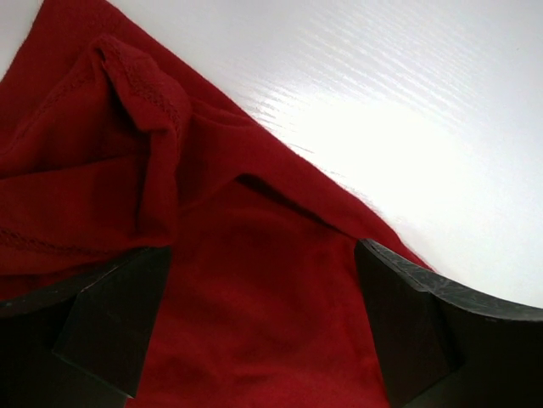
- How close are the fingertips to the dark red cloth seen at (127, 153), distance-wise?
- About 7.1 cm.
